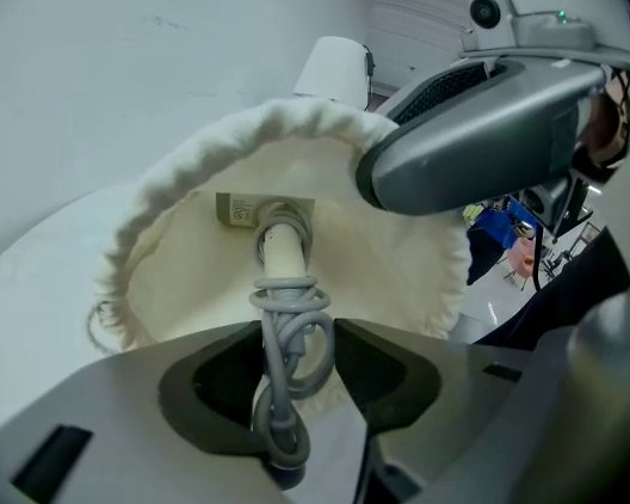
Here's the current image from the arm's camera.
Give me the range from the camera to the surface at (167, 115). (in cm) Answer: Its depth is about 24 cm.
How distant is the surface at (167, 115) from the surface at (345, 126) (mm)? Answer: Just about 446 mm.
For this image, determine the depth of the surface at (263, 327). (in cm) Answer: It's about 9 cm away.
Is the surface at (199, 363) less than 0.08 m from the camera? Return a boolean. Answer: True
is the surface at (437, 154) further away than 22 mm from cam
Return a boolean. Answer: True
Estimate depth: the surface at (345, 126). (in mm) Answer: The camera is 44 mm from the surface at (345, 126).
